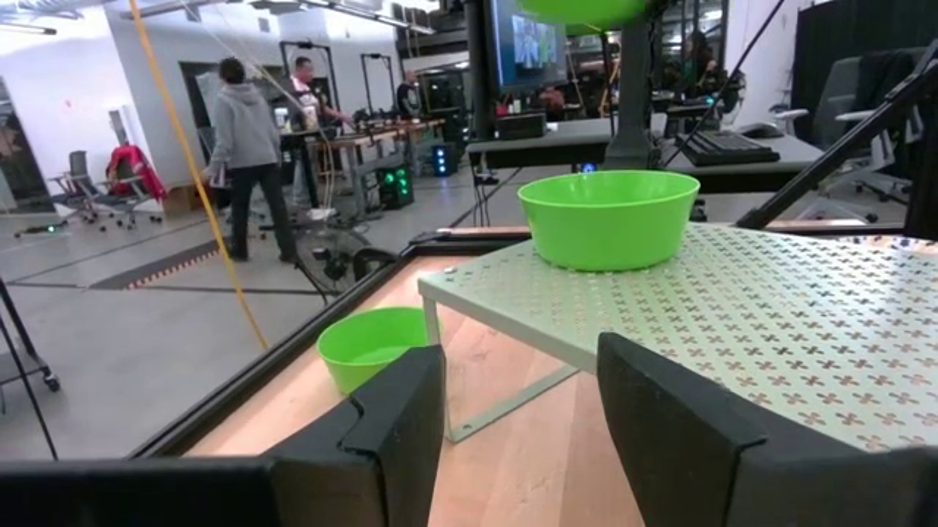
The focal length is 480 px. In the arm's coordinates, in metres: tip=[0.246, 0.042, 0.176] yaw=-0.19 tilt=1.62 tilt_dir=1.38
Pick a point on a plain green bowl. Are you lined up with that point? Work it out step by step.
Plain green bowl: at (607, 217)
Going straight down, the gripper lands at: (528, 523)
Gap right in the image ≈ 0.068 m
Gap up in the image ≈ 0.177 m
Image right, in the arm's axes = (cos(yaw), sin(yaw)) = (cos(-0.19), sin(-0.19)) = (0.982, -0.189)
Image up, in the arm's axes = (-sin(yaw), cos(yaw)) = (0.189, 0.982)
Move = gap right × image right + gap up × image up = 0.068 × (0.982, -0.189) + 0.177 × (0.189, 0.982) = (0.100, 0.161) m
Goal = tip + move = (0.246, 0.042) + (0.100, 0.161) = (0.346, 0.203) m
Length of the move = √(0.100² + 0.161²) = 0.190 m
Lined up (within 0.02 m)? 0.190 ≥ 0.02, so no
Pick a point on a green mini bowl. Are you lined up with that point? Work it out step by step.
Green mini bowl: at (367, 341)
Going straight down, the gripper lands at: (528, 523)
Gap right in the image ≈ -0.136 m
Gap up in the image ≈ 0.345 m
Image right, in the arm's axes = (cos(yaw), sin(yaw)) = (cos(-0.19), sin(-0.19)) = (0.982, -0.189)
Image up, in the arm's axes = (-sin(yaw), cos(yaw)) = (0.189, 0.982)
Move = gap right × image right + gap up × image up = -0.136 × (0.982, -0.189) + 0.345 × (0.189, 0.982) = (-0.068, 0.364) m
Goal = tip + move = (0.246, 0.042) + (-0.068, 0.364) = (0.178, 0.406) m
Length of the move = √((-0.068)² + 0.364²) = 0.370 m
Lined up (within 0.02 m)? 0.370 ≥ 0.02, so no
